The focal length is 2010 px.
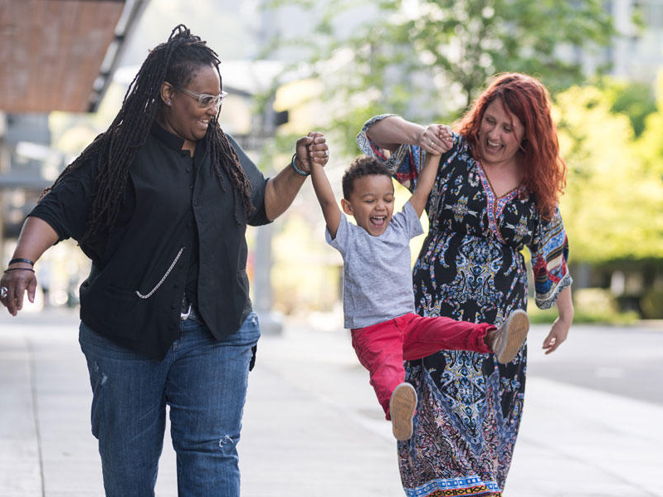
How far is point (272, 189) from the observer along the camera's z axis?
6980 millimetres

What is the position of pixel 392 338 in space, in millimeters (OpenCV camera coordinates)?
(222, 327, 7271)

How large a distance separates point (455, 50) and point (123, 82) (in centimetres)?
1106

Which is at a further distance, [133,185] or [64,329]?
[64,329]

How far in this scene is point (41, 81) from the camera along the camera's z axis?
91.4 feet

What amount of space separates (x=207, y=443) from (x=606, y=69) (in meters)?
20.3

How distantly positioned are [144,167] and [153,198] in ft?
0.41

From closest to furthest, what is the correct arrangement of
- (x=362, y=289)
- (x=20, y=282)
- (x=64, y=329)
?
1. (x=20, y=282)
2. (x=362, y=289)
3. (x=64, y=329)

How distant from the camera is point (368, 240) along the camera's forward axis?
731cm

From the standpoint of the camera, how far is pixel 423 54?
26.2 metres

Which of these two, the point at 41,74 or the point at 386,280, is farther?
the point at 41,74

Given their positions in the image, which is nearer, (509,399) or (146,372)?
(146,372)

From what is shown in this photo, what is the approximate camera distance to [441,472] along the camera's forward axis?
7.68 meters

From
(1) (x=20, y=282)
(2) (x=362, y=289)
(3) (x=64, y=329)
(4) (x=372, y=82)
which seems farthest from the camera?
(3) (x=64, y=329)

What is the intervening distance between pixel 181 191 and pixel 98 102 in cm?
2535

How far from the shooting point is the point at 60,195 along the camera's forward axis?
6441 millimetres

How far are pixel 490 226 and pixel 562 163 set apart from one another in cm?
42

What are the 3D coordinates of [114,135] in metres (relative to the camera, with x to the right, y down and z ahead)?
(-0.70, -0.37, 6.55)

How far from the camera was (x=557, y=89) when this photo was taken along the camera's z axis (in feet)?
79.3

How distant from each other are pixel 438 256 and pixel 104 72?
1999 centimetres

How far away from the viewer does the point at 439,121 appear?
24832 millimetres

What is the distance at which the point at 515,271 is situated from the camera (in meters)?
8.03

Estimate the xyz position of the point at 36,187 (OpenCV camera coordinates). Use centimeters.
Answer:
(-862, -180, 5897)
